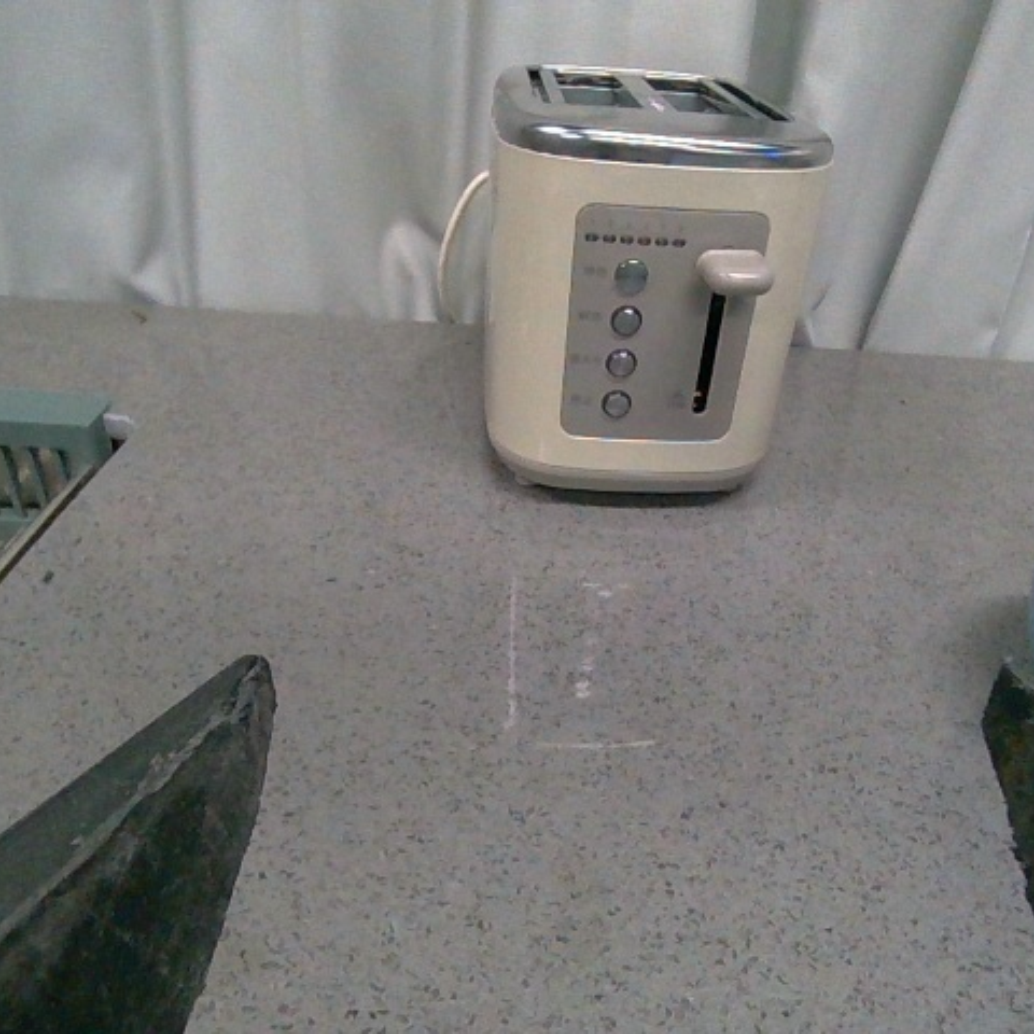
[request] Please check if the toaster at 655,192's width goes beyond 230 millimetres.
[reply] no
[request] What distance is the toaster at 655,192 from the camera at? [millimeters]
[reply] 374 millimetres
